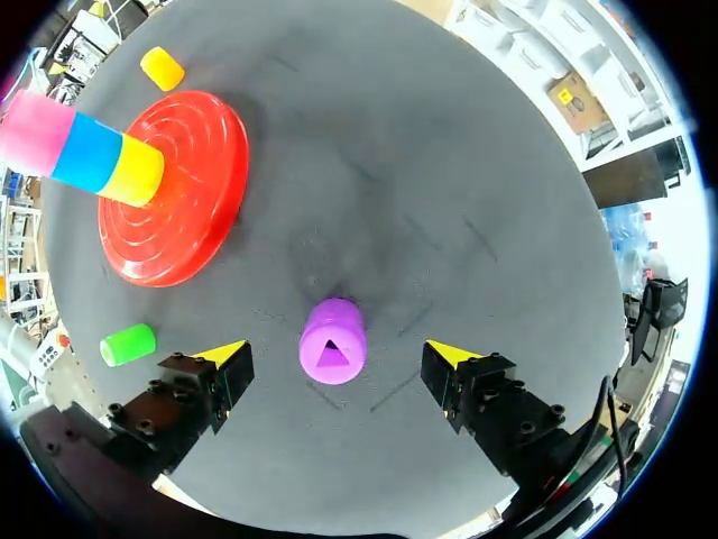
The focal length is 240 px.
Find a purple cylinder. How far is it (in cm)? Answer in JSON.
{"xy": [332, 343], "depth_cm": 10.5}
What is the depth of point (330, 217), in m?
0.153
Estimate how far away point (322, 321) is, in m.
0.107
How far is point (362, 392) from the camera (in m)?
0.153
